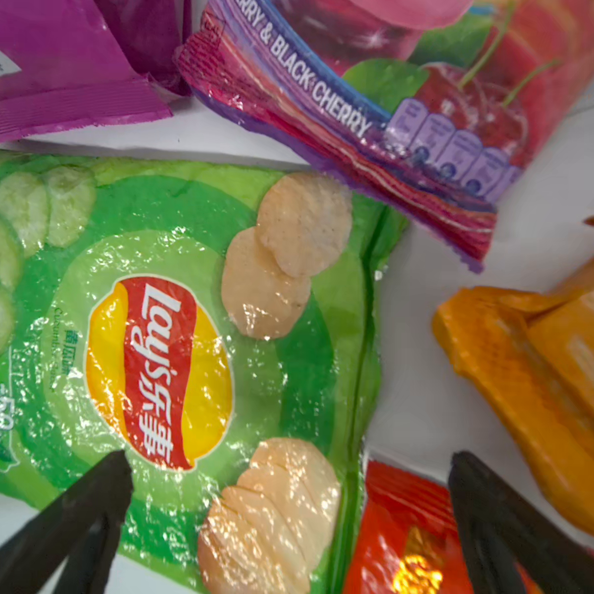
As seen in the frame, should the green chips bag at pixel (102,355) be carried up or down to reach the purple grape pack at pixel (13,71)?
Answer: Up.
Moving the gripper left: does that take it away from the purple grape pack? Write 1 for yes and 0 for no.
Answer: 0
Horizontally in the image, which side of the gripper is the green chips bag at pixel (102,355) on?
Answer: Left.
